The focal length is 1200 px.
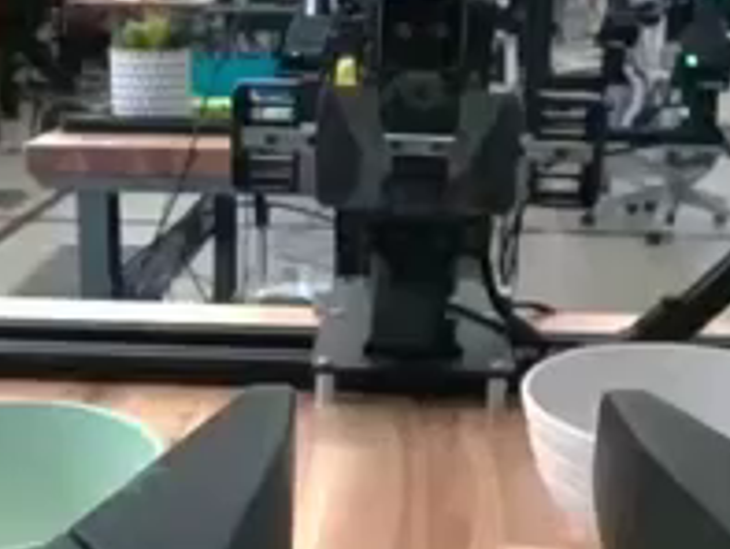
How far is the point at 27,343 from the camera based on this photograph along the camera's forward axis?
81.4 centimetres

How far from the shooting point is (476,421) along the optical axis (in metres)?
0.725

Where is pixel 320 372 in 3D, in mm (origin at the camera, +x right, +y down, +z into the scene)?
(-28, 61, 760)

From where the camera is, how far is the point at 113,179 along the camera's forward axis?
1823 millimetres

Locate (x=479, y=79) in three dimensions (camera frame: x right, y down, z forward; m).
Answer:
(0.058, -0.099, 0.608)

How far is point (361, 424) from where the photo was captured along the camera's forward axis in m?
0.716

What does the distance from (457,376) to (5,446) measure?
316 mm

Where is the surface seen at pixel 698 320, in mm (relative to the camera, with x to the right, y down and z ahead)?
(209, 29, 757)

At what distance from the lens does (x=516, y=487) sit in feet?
2.075

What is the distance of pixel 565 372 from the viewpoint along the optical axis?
601 mm

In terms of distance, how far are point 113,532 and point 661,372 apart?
568mm

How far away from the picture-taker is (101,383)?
0.773 m

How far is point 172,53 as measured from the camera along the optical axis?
202.8 centimetres

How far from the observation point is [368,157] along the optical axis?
0.589 m
